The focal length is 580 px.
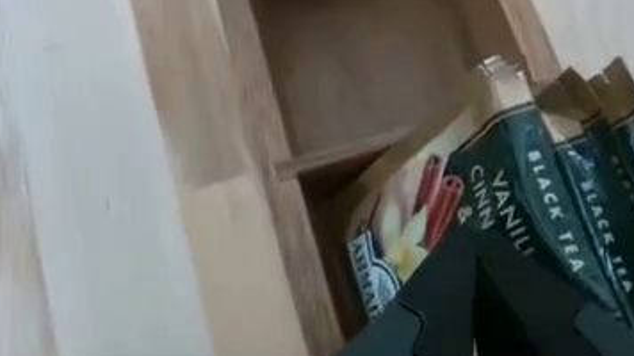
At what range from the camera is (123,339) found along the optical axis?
185 millimetres

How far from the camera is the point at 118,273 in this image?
0.623ft

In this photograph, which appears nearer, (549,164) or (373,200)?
(549,164)

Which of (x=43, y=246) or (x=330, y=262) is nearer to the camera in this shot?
(x=330, y=262)

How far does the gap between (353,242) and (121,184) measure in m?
0.091

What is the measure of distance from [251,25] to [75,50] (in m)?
0.089

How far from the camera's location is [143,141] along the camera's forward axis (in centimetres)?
20.0

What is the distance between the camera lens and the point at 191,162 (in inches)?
7.72

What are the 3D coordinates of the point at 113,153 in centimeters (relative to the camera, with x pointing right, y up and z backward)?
(-6.4, 0.8, -20.0)

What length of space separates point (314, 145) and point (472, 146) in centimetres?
7.5

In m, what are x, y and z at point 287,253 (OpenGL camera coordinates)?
(-0.006, -0.017, -0.136)

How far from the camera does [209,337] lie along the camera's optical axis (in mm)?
181

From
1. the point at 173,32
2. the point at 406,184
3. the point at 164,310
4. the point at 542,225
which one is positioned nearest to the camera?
the point at 542,225

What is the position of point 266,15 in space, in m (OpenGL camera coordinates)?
(-0.016, 0.053, -0.190)

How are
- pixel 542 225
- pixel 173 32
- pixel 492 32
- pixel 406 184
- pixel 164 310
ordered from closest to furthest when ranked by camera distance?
pixel 542 225, pixel 406 184, pixel 492 32, pixel 164 310, pixel 173 32

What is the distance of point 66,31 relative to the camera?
21.4 cm

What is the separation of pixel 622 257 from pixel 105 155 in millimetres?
160

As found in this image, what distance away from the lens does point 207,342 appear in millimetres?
181

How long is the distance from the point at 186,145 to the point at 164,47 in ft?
0.122

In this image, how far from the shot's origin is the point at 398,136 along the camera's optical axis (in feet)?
0.455

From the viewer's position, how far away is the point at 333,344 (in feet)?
0.425

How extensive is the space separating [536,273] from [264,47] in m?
0.097

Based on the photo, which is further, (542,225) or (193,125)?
(193,125)
